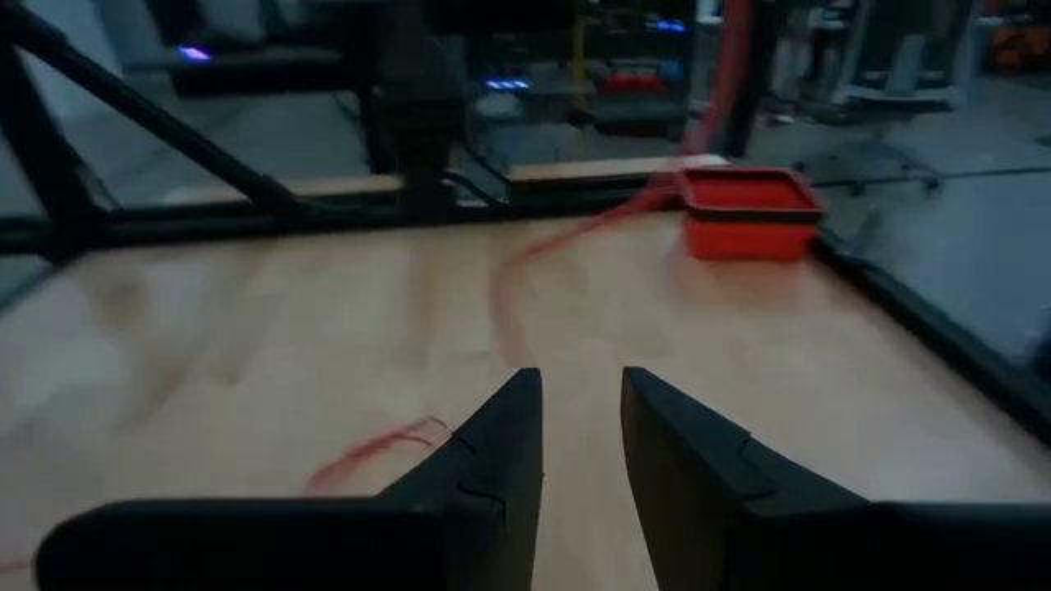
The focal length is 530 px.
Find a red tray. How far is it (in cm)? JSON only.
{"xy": [743, 210], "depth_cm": 44.8}
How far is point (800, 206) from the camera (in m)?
0.48
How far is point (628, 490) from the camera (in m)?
0.28
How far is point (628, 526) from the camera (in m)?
0.26
